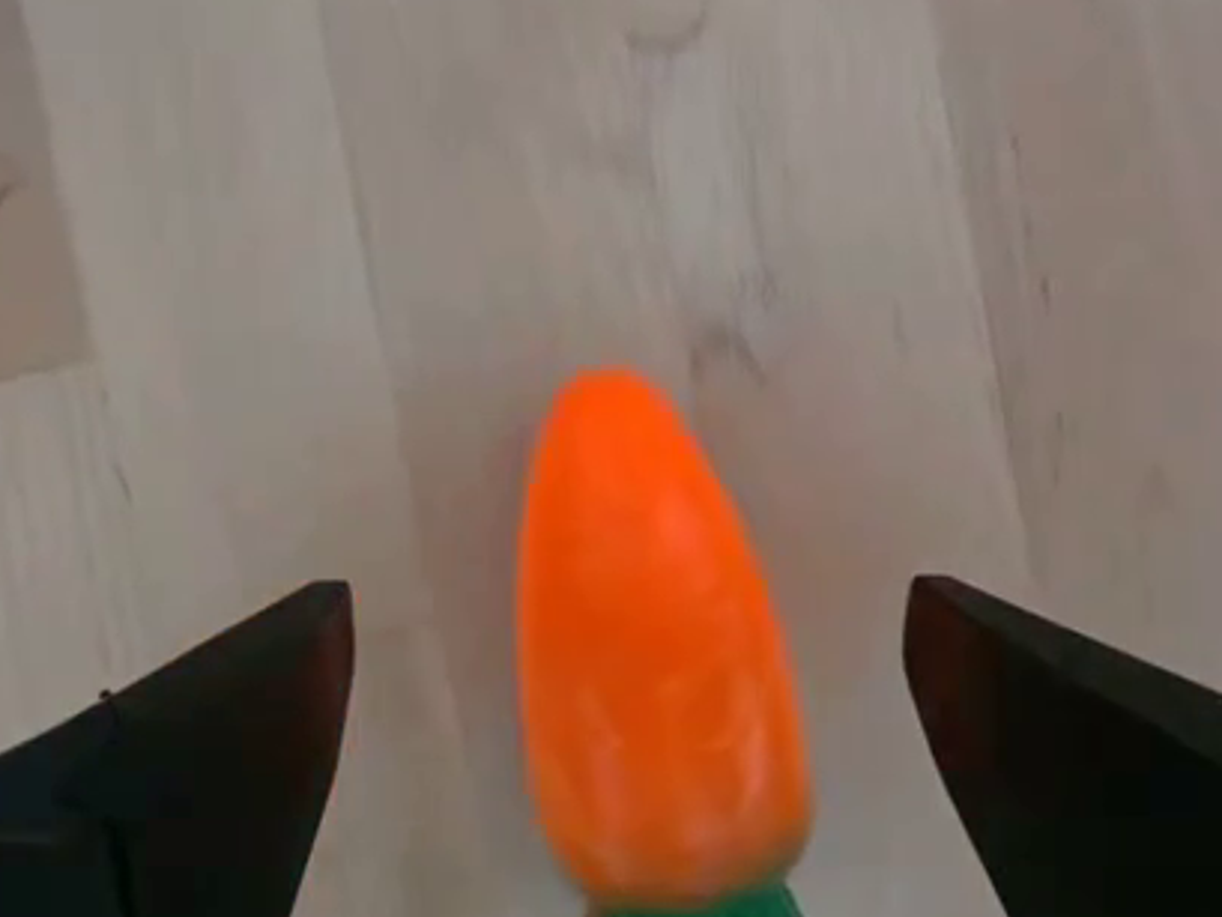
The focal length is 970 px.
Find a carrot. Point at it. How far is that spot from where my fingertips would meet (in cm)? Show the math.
Where the fingertips would meet: pixel (625, 613), depth ≈ 10.9 cm
Carrot: pixel (664, 751), depth ≈ 12.5 cm
Forward = object depth - fingertip depth = 12.5 - 10.9 = 1.6 cm
Right of the fingertips ≈ 0.7 cm
Down from the fingertips ≈ 2.1 cm
Distance = √(forward² + right² + down²) = √(1.6² + 0.7² + 2.1²) = 2.7 cm
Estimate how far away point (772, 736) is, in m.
0.13
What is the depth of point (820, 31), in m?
0.16
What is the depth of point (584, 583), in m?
0.13
